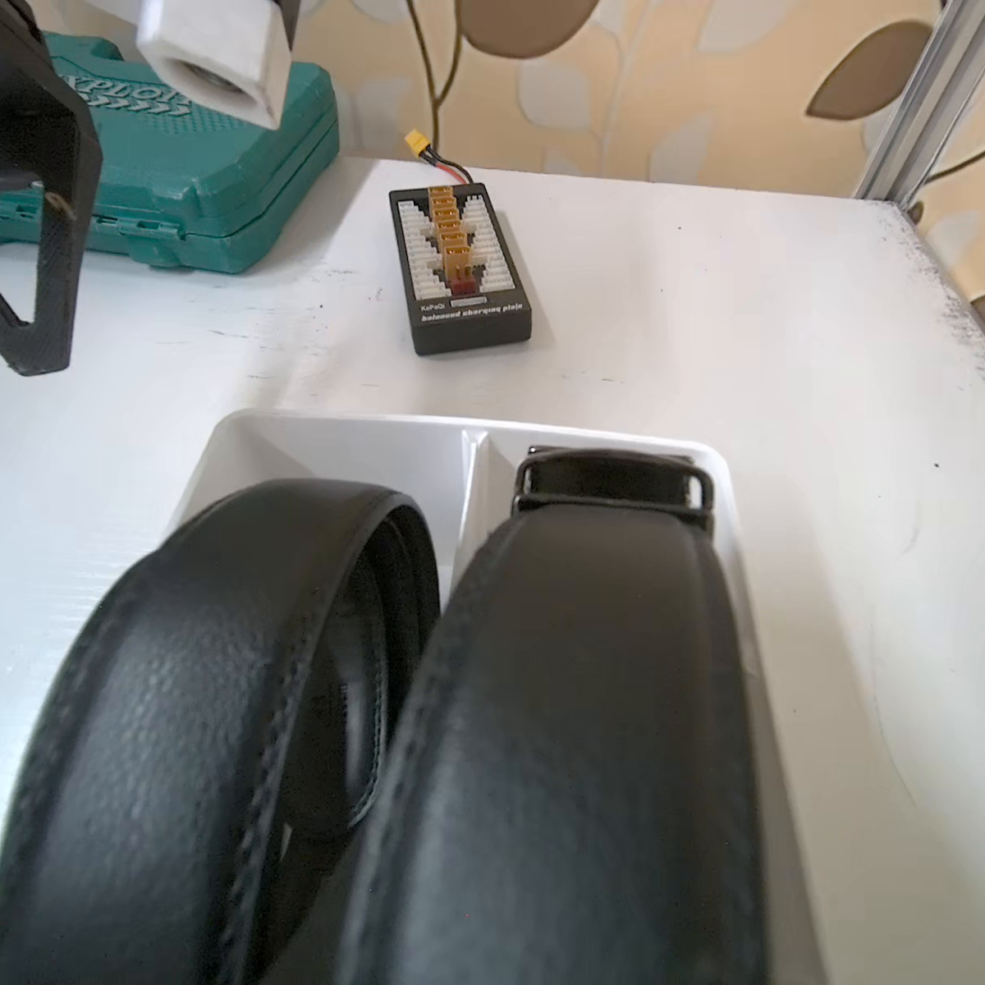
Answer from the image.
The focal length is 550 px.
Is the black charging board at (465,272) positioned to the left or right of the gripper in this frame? left
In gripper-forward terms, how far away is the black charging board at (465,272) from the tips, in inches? about 11.2 inches
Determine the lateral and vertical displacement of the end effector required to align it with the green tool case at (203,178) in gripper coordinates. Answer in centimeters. 17.6 centimeters left and 9.4 centimeters up
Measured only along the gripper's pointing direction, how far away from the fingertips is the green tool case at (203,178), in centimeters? about 29.6 centimeters
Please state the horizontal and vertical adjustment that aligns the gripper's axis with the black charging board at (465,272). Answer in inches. 0.9 inches left and 1.9 inches up
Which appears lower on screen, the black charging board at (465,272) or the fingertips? the fingertips
